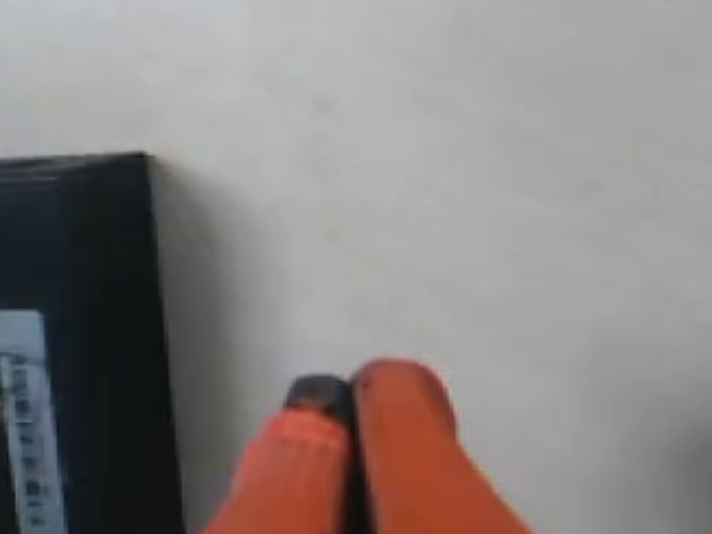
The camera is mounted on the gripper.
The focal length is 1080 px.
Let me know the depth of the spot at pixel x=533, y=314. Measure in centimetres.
Roughly 14.9cm.
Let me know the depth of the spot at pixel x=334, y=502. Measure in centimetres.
Roughly 9.1cm.
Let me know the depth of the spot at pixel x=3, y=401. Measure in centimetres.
Roughly 15.7cm.
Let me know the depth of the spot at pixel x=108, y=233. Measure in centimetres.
Roughly 15.1cm.
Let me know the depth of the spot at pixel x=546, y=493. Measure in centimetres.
Roughly 15.5cm.
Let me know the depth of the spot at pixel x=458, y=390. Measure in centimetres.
Roughly 15.6cm.
